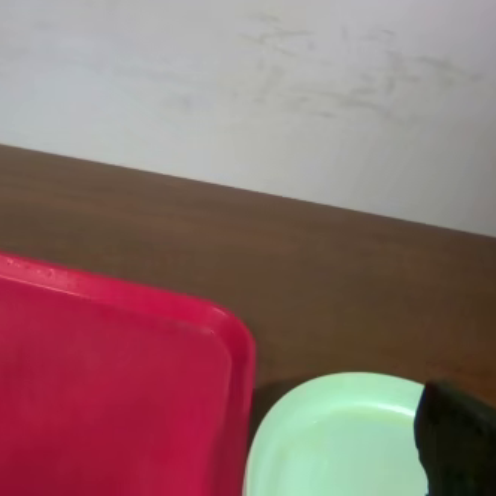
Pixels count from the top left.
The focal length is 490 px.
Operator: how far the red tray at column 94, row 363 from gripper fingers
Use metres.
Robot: 0.245
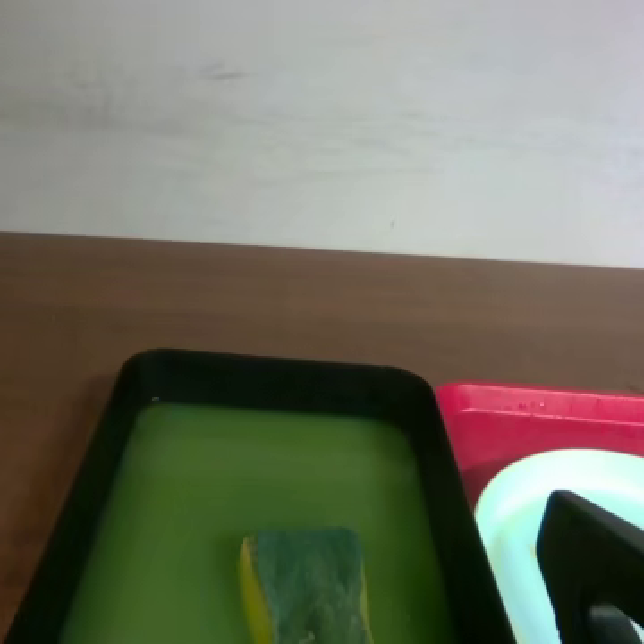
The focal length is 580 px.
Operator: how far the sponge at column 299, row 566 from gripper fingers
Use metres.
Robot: 0.170
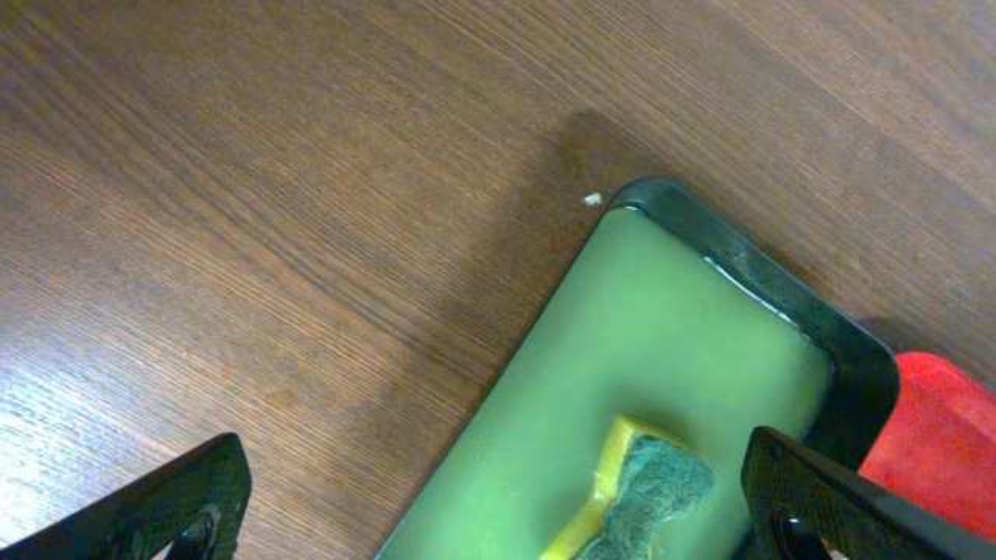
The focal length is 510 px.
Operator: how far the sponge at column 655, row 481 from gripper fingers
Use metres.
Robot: 0.191
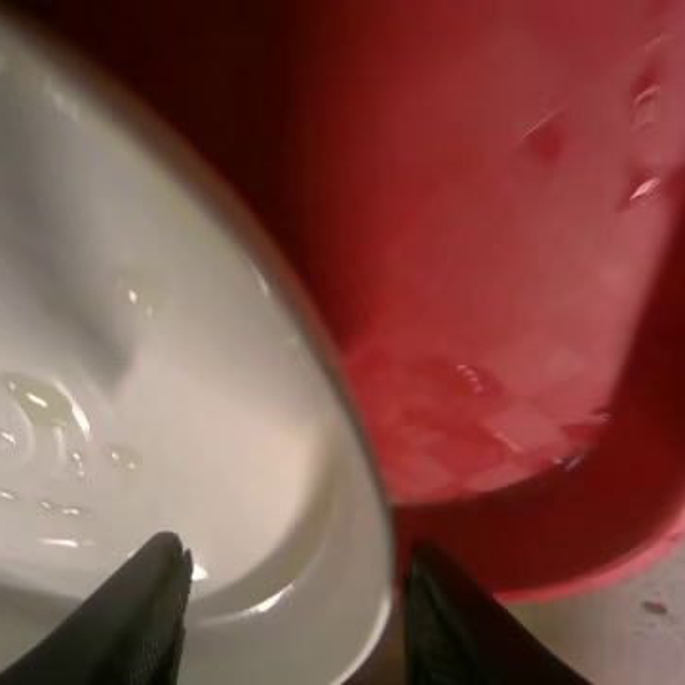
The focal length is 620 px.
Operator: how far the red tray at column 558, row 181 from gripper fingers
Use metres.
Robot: 0.068
